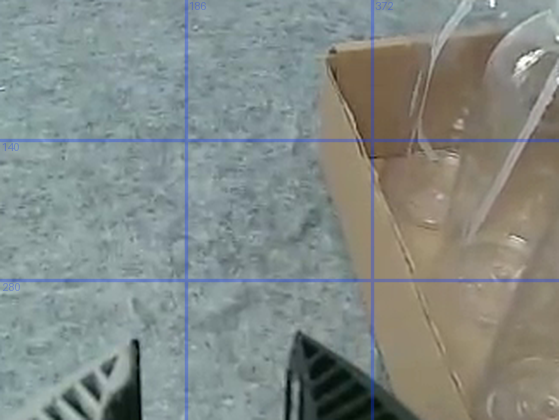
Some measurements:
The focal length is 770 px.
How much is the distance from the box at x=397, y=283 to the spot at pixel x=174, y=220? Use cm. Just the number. 9.9
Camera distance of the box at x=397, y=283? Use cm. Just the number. 23.1
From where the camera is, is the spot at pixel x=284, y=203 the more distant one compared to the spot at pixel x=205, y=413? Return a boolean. true
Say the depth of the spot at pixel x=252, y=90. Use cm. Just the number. 34.8
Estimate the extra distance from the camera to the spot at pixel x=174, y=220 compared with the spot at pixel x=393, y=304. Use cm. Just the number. 5.8
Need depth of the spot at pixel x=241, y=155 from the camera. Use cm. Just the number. 32.0
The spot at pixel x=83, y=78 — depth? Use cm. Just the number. 34.8
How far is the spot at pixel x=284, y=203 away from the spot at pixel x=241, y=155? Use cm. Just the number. 3.3
